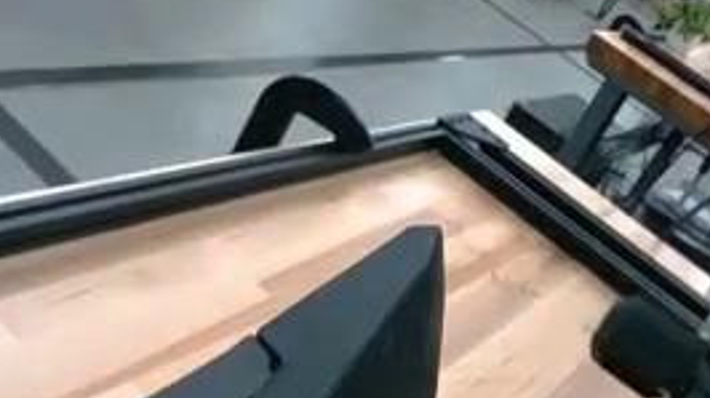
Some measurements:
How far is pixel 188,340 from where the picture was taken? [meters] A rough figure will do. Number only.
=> 0.50
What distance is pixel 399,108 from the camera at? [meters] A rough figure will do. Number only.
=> 3.38
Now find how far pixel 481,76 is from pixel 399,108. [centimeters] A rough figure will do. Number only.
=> 90
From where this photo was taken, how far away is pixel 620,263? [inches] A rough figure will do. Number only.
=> 31
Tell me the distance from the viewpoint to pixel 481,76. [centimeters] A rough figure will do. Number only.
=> 413
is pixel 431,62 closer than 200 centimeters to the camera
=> No.
